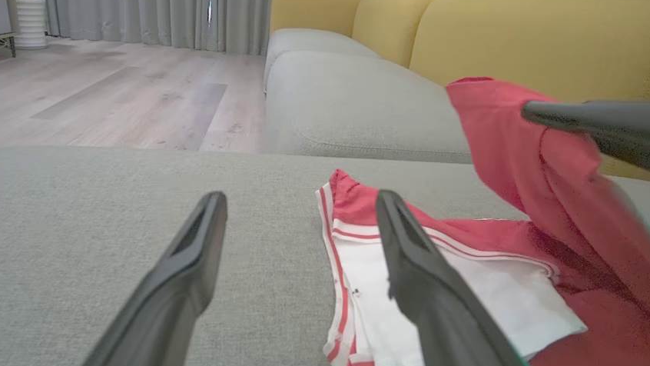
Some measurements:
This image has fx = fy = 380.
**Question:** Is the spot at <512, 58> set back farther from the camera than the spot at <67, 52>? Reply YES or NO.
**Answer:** NO

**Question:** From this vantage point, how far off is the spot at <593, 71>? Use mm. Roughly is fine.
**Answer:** About 755 mm

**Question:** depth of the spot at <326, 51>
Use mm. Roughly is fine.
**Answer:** About 1601 mm

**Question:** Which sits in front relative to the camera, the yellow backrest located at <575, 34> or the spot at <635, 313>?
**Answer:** The spot at <635, 313>

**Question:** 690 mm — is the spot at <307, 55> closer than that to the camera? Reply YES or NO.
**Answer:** NO

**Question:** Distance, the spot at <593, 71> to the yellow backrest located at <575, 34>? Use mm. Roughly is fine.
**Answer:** About 109 mm

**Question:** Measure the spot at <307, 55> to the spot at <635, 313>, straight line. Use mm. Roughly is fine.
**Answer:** About 1291 mm

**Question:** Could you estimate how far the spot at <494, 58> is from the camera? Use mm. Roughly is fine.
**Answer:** About 1073 mm

